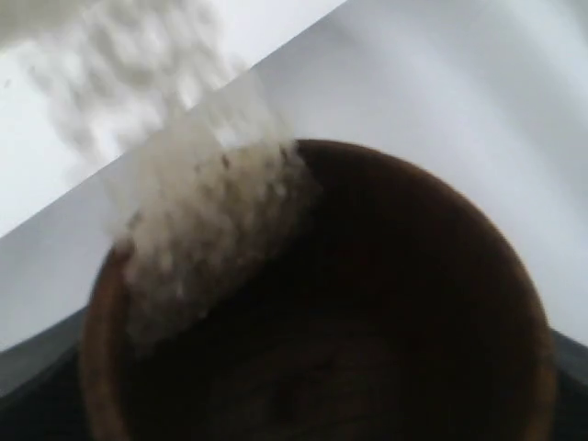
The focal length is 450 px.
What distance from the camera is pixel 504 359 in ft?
0.263

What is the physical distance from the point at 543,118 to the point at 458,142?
4.44 inches

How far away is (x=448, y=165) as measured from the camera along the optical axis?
0.573 metres

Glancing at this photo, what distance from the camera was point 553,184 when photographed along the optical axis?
22.73 inches

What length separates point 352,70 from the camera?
0.571 m

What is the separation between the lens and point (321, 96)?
1.860ft

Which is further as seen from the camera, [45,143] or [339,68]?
[339,68]

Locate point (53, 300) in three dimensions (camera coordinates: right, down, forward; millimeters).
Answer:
(-298, 122, 569)

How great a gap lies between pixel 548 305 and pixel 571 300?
0.029 m

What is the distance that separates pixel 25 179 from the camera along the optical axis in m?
0.343

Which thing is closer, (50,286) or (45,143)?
(45,143)

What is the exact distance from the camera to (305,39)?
0.570 metres

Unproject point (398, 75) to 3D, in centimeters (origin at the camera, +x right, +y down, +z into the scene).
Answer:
(13.2, -16.1, 57.4)

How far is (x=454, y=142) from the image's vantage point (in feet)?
1.884

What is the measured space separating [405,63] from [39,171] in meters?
0.432

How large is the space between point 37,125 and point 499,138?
0.513 meters

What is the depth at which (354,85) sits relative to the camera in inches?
22.47

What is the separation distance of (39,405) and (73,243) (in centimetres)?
56.0

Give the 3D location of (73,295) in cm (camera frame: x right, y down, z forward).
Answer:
(-27.4, 11.5, 57.0)

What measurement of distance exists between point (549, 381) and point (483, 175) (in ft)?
1.792
